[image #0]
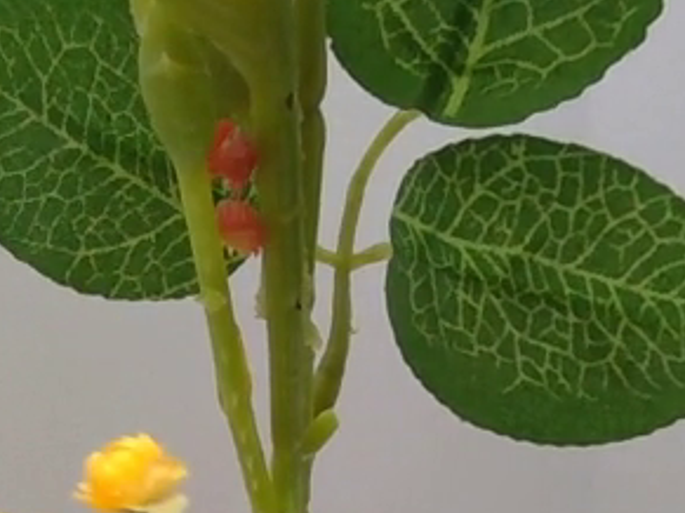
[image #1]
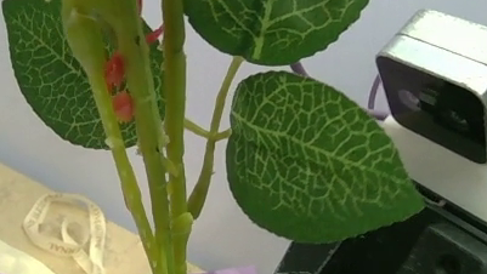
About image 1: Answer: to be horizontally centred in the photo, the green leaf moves left.
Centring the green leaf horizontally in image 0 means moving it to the left.
